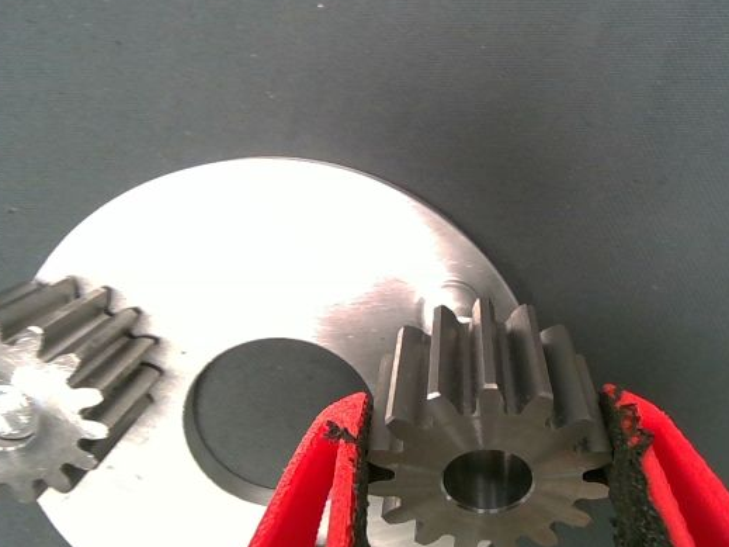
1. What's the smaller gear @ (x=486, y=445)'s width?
About 35 mm, judging by the image.
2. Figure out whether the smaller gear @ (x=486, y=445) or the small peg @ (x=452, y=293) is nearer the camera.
Looks like the smaller gear.
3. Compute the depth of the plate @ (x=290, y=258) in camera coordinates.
About 131 mm from the camera.
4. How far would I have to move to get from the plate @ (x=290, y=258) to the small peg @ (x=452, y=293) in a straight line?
Close to 41 mm.
